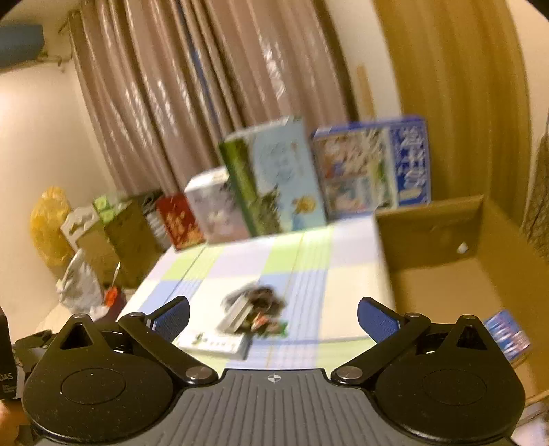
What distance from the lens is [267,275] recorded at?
1.789ft

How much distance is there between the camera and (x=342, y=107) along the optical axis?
1268 mm

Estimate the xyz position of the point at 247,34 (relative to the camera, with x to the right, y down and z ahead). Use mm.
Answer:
(-150, -1154, 1118)

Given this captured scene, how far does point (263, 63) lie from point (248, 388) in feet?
4.987

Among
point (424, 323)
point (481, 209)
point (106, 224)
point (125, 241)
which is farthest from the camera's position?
point (125, 241)

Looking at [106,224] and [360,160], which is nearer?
[360,160]

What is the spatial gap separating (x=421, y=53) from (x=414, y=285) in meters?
0.574

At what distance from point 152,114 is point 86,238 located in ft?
3.003

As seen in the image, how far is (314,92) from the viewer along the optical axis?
1.277 metres

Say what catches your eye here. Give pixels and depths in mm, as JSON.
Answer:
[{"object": "boxes", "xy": [281, 178], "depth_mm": 584}]

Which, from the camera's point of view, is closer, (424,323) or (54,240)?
(424,323)

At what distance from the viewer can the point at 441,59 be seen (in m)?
0.440

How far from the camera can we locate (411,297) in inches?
14.71

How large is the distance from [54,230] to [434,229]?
172.3 cm

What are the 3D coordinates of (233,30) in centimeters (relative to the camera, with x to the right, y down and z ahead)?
(-23.2, -120.4, 111.6)

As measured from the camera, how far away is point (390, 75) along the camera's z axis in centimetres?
52.8

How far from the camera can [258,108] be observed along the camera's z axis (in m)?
1.358

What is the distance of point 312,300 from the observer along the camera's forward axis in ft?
1.469
